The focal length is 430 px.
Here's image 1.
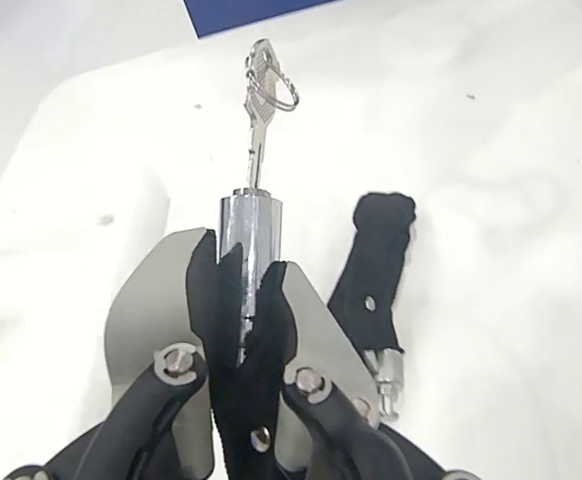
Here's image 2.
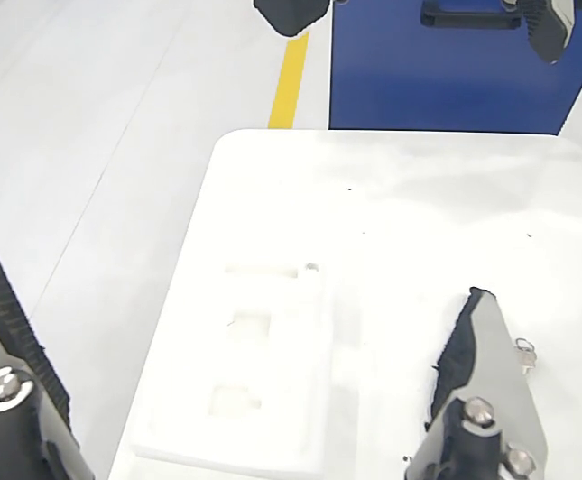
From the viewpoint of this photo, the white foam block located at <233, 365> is 0.471 metres away.
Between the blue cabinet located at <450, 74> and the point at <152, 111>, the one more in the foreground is the blue cabinet located at <450, 74>.
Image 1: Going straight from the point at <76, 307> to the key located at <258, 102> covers 0.212 metres.
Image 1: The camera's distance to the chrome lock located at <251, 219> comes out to 0.125 metres.
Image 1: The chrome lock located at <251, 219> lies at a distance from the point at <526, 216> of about 0.225 metres.
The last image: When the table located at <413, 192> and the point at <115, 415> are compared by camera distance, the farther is the point at <115, 415>.
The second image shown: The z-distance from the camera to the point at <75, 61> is 2.200 metres.
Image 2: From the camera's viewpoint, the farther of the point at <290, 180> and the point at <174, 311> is the point at <290, 180>.
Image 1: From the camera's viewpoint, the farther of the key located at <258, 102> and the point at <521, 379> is the point at <521, 379>.
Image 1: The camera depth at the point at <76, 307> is 0.274 metres.
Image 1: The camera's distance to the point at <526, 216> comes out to 0.284 metres.
